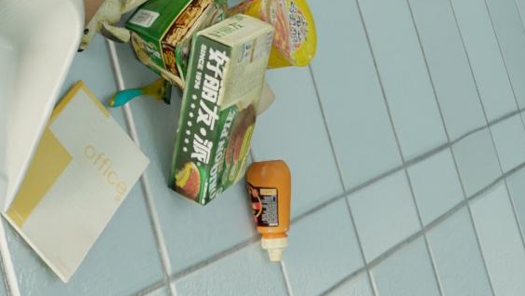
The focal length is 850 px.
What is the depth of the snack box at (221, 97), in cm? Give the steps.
Edge pixels: (237, 13), (203, 205)
Actual size ~ 26.0 cm
Size in the image = sqrt((237 - 203)**2 + (205 - 13)**2) = 195 px
Distance from the camera = focal length * actual size / size in the image = 850 * 26.0 / 195 = 113.3 cm
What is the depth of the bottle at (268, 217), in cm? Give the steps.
Edge pixels: (270, 160), (270, 260)
Actual size ~ 15.0 cm
Size in the image = 260 - 160 = 100 px
Distance from the camera = focal length * actual size / size in the image = 850 * 15.0 / 100 = 127.5 cm
